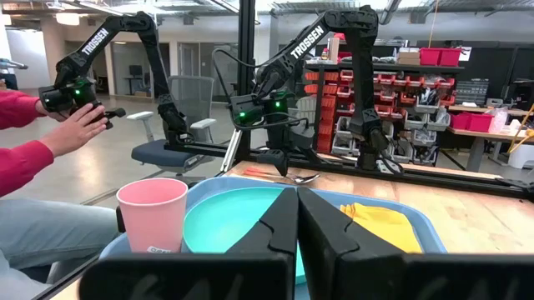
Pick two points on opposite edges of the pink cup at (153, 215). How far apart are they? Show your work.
True span: about 6.9 cm
Edges: (122, 215), (183, 215)
Span in pixels = 183 - 122 = 61 px
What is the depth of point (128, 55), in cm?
462.2
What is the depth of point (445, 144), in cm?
206.6
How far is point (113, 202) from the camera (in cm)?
211.6
